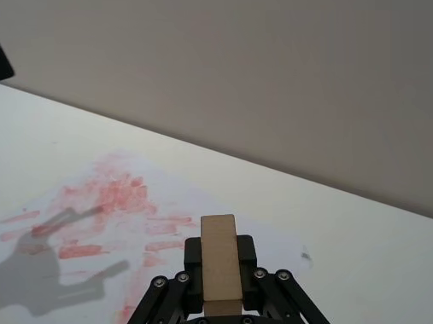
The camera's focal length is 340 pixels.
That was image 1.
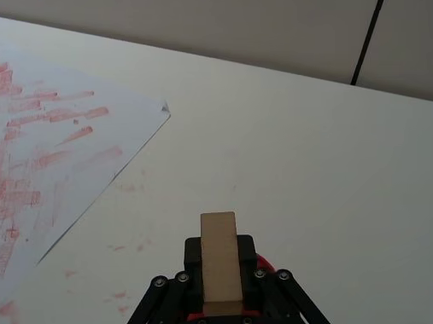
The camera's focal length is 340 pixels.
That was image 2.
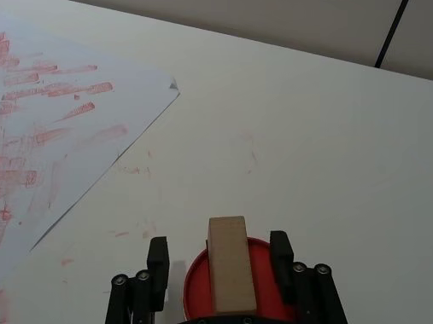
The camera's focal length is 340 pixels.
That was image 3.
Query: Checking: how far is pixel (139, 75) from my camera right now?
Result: about 12.0 in
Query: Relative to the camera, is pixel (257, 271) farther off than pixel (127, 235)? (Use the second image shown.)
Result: no
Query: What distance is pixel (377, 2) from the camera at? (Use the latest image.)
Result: about 11.6 in
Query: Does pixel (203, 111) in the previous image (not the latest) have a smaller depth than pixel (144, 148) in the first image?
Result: yes
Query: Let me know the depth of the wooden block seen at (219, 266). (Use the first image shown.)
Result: about 5.9 in
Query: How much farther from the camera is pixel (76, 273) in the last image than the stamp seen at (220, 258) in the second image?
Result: 1.9 in
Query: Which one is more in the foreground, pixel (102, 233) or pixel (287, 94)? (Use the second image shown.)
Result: pixel (102, 233)
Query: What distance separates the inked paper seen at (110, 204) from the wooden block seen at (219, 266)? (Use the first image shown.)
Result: about 9.6 in
